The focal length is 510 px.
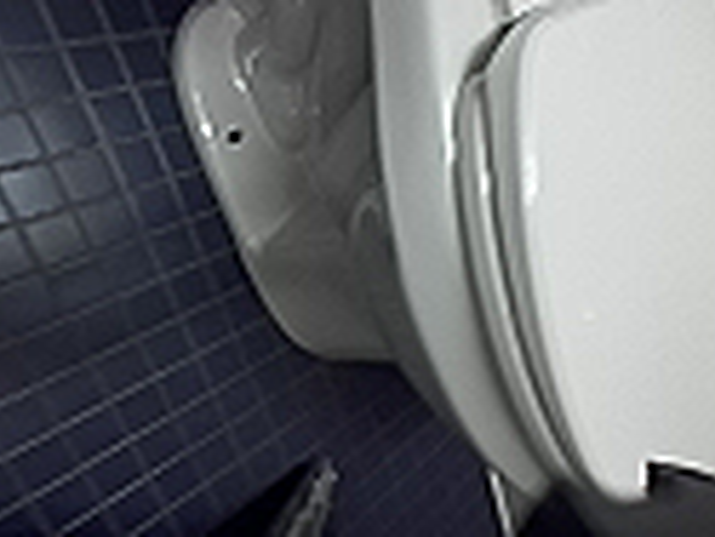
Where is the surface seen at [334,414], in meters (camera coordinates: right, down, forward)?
(-0.032, 0.212, 0.740)

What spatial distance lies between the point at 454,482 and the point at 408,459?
0.436 feet

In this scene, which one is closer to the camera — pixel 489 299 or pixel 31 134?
pixel 489 299

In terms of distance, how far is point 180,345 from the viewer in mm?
610

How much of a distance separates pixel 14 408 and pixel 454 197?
491 mm

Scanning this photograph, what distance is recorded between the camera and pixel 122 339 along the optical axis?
0.576 meters

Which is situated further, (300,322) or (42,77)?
(300,322)

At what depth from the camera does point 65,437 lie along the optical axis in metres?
0.546

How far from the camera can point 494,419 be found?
1.106 feet

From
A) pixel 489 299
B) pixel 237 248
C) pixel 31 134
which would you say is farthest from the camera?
pixel 237 248

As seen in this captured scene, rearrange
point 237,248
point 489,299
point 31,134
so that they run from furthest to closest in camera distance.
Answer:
1. point 237,248
2. point 31,134
3. point 489,299

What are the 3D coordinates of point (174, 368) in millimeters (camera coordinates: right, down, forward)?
(-212, 117, 607)

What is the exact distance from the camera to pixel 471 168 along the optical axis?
0.921 ft

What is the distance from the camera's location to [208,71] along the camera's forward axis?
600 millimetres

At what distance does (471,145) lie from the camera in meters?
0.279

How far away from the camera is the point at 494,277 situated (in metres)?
0.292

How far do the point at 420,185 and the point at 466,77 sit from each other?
65 millimetres

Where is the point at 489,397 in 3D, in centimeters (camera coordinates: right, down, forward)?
(8.7, 8.5, 33.2)

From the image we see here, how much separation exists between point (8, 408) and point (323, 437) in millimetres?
375

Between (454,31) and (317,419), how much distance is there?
0.572 m

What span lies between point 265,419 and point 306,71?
0.434m

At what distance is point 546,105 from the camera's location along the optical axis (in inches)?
11.28
